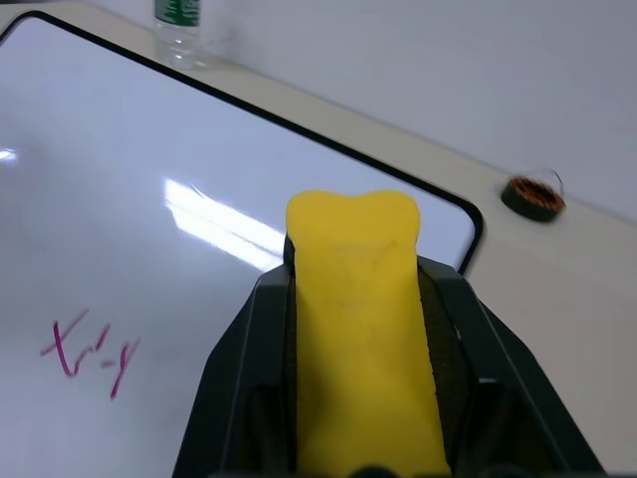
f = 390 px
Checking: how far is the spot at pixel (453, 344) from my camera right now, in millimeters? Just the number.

71

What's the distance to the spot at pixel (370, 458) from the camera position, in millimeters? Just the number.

72

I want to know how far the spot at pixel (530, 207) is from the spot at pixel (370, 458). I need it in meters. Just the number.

0.440

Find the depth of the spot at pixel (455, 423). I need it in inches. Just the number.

2.7

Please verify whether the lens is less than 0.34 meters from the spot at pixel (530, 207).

No.

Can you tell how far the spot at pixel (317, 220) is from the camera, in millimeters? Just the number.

99

